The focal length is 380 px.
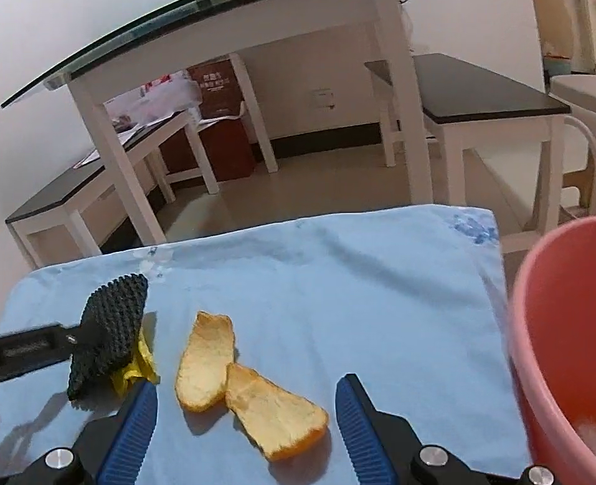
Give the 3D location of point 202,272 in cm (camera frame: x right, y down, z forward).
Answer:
(-8.6, 2.7, 33.6)

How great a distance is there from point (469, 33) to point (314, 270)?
1697 millimetres

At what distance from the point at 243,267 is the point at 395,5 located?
0.48 m

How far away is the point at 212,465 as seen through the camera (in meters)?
0.18

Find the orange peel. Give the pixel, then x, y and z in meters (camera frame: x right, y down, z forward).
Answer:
[246,394], at (-0.028, 0.084, 0.201)

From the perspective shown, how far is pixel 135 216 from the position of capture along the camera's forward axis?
811mm

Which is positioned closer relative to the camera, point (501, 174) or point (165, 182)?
point (501, 174)

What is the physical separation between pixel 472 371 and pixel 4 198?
131.7 centimetres

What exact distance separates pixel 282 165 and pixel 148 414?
1812mm

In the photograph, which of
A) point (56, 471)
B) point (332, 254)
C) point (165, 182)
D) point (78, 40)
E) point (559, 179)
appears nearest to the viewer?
point (56, 471)

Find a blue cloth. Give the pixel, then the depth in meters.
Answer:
(377,300), 0.257 meters

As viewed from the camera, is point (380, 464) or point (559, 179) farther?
point (559, 179)

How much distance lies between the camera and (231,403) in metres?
0.20

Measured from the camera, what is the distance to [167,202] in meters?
1.86

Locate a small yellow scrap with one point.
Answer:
(137, 369)

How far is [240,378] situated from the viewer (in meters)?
0.20

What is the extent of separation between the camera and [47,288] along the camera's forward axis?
38.2 cm

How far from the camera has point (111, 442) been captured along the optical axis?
2.97 inches

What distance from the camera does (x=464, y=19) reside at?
1.40 meters

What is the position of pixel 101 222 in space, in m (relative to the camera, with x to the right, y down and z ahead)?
(-0.810, -0.098, 1.446)
